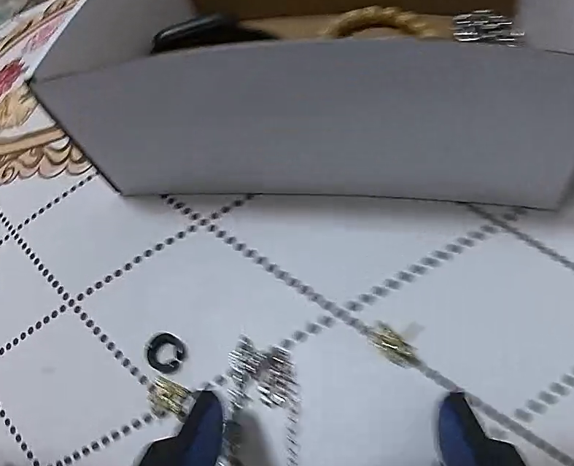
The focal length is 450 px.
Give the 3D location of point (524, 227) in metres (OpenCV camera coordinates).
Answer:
(0.080, -0.003, 0.140)

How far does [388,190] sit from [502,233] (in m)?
0.04

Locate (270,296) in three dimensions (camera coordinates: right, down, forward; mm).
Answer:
(-5, 21, 147)

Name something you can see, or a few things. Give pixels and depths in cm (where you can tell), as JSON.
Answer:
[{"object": "silver chain", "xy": [261, 374]}, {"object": "black ring", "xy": [164, 352]}, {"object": "bead bracelet", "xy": [381, 20]}, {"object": "black band", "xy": [195, 31]}, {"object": "white cardboard box", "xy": [334, 133], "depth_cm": 13.0}]

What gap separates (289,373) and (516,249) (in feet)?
0.28

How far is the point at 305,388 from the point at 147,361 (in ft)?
0.18

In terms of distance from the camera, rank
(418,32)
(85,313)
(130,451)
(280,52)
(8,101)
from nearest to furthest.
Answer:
(280,52) < (130,451) < (85,313) < (418,32) < (8,101)

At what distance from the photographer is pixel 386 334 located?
13.3 cm

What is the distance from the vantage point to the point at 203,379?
138 millimetres

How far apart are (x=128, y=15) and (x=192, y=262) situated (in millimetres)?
109

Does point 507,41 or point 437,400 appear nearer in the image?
point 437,400

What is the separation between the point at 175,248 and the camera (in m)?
0.17

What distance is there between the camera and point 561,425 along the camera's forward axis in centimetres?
10.7

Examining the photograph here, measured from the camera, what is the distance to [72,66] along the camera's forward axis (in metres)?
0.14

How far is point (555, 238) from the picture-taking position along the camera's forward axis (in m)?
0.14

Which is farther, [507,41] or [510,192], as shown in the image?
[507,41]

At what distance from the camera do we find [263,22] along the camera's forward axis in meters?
0.22

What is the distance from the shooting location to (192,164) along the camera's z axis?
0.16 m
